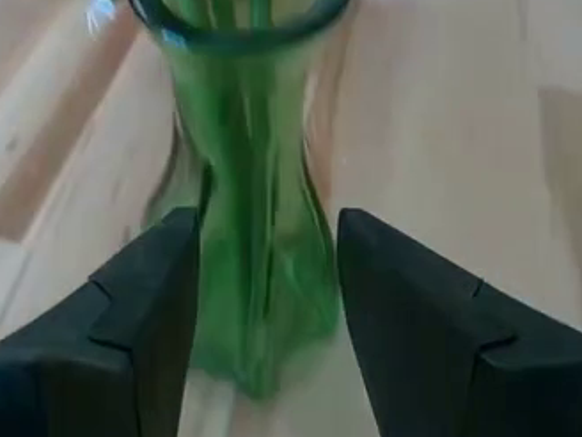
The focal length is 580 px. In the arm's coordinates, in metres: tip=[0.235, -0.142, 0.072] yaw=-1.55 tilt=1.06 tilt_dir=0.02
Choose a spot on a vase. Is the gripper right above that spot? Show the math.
Vase: at (247, 336)
Going straight down, the gripper lands at: (255, 379)
Offset right in the image ≈ -0.003 m
Offset up in the image ≈ 0.009 m
Image right, in the arm's axes = (cos(yaw), sin(yaw)) = (cos(-1.55), sin(-1.55)) = (0.021, -1.000)
Image up, in the arm's axes = (-sin(yaw), cos(yaw)) = (1.000, 0.021)
Move = offset right × image right + offset up × image up = -0.003 × (0.021, -1.000) + 0.009 × (1.000, 0.021) = (0.009, 0.003) m
Goal = tip + move = (0.235, -0.142) + (0.009, 0.003) = (0.244, -0.139) m
Length of the move = √(0.009² + 0.003²) = 0.009 m
Lined up (within 0.02 m)? 0.009 < 0.02, so yes
